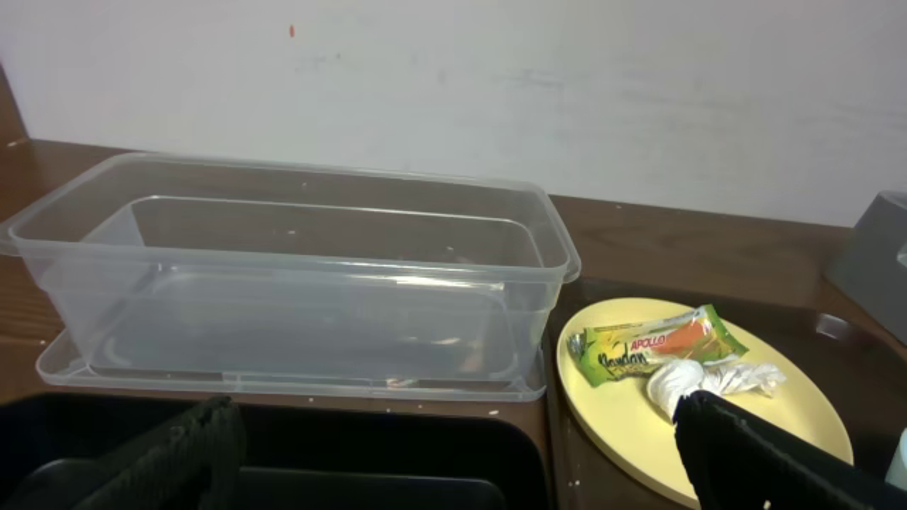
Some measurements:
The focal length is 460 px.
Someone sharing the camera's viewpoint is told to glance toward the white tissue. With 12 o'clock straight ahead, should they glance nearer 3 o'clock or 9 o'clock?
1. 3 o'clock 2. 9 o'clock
1
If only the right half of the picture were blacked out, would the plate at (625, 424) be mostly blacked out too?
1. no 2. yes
2
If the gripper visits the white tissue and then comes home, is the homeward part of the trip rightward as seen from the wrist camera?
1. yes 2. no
2
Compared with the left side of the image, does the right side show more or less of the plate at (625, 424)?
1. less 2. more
2
